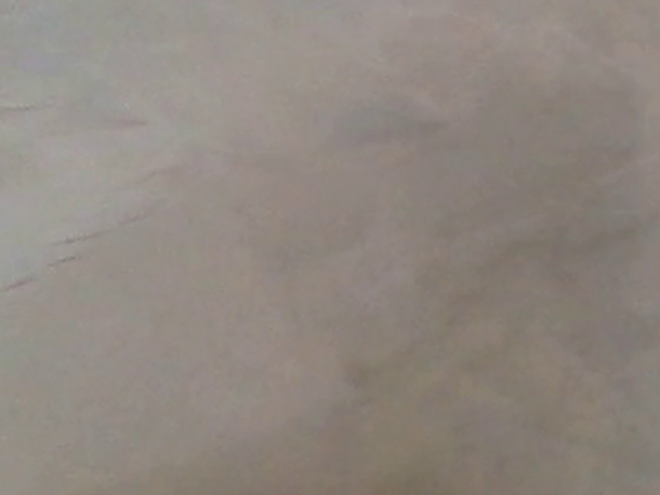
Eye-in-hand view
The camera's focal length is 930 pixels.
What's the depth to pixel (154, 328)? Pixel (154, 328) sits about 13.2 cm away.
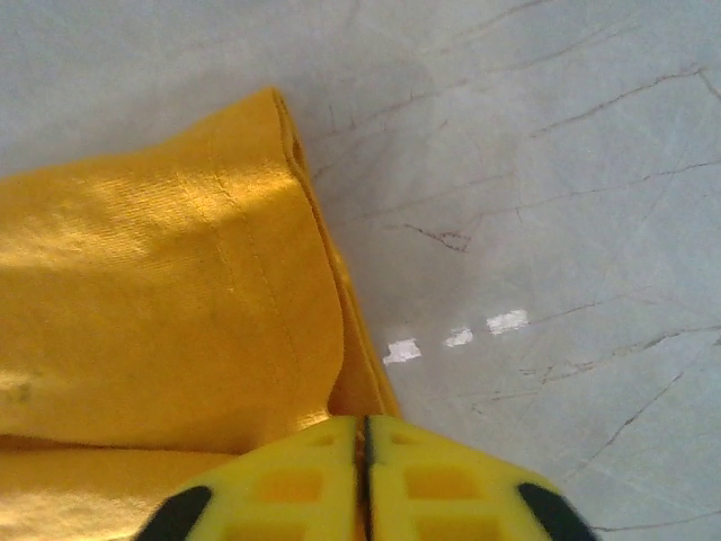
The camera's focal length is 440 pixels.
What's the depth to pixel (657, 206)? Pixel (657, 206) sits about 10.7 cm away.
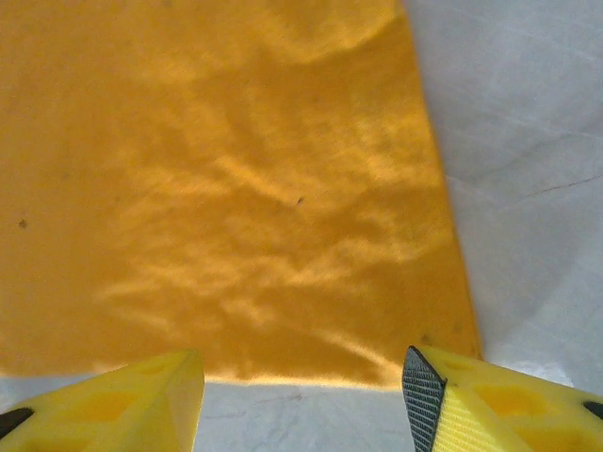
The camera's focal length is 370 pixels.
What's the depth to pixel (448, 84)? Pixel (448, 84) sits about 11.3 cm away.
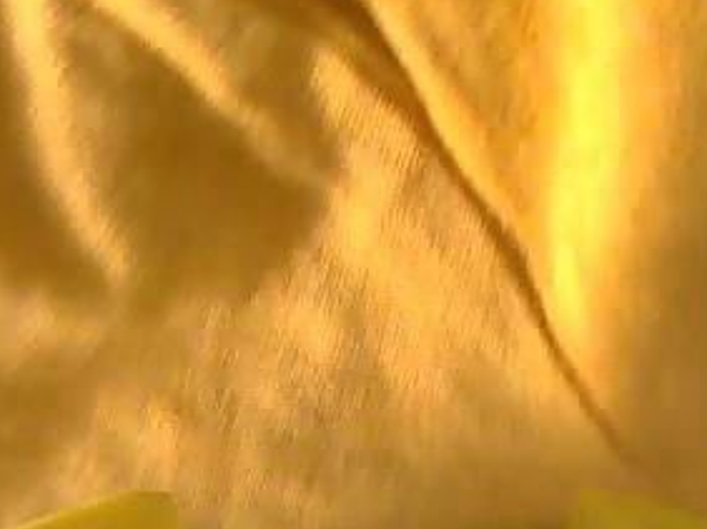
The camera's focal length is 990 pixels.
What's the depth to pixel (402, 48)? Pixel (402, 48) sits about 10.1 cm away.
